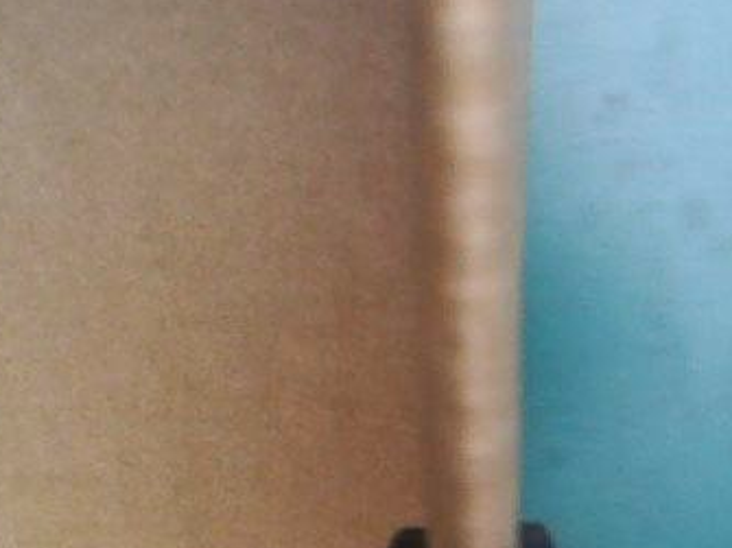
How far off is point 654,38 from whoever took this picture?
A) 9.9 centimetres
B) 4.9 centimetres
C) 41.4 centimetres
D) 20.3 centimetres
D)
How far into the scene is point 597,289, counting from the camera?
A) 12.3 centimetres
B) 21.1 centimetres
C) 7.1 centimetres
B)
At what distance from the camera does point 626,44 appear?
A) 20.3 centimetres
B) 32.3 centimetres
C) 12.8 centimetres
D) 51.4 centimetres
A)
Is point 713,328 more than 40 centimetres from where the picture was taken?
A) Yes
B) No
B)
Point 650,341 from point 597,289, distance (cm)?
1.5 centimetres.
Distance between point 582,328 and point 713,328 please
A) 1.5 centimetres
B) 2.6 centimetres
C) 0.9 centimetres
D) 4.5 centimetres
B)
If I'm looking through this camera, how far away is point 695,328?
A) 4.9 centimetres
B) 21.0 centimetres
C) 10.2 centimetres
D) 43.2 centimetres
B)
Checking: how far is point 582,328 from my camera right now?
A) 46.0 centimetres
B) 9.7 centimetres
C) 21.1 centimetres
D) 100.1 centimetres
C)
